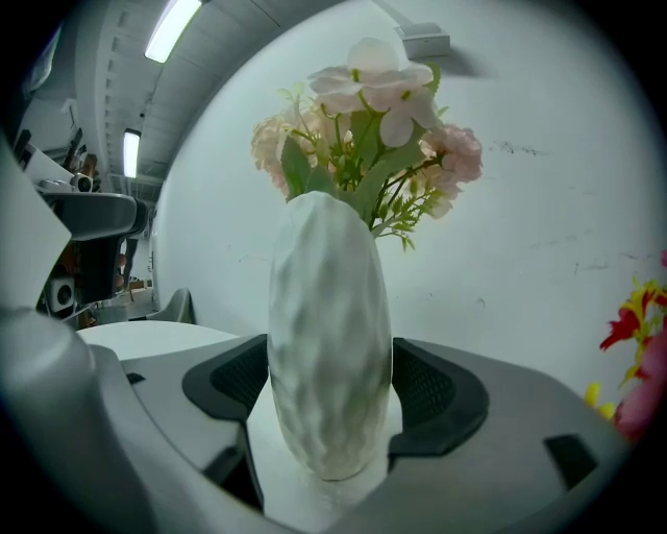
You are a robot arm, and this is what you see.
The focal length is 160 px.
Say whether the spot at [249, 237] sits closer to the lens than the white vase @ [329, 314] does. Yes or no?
no
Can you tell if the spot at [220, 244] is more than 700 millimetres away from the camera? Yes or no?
no
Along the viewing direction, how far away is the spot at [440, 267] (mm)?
Close to 164 millimetres.
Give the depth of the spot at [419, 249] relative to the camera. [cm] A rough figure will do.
It's 18 centimetres away.
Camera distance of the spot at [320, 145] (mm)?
I'd estimate 64 millimetres.
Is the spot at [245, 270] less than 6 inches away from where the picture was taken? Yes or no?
no
